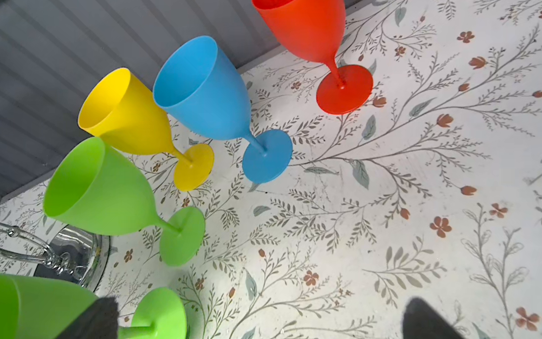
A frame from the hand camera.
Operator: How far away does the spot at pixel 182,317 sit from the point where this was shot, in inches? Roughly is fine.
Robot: 14 in, roughly.
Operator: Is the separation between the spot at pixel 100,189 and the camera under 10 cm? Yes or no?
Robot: no
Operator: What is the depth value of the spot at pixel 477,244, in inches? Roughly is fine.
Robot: Somewhere near 11 in.
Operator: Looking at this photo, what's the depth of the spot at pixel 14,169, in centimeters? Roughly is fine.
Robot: Somewhere near 76 cm.
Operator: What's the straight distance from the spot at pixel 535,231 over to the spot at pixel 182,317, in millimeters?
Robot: Approximately 319 mm.
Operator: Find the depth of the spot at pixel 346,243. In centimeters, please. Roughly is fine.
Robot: About 34 cm.
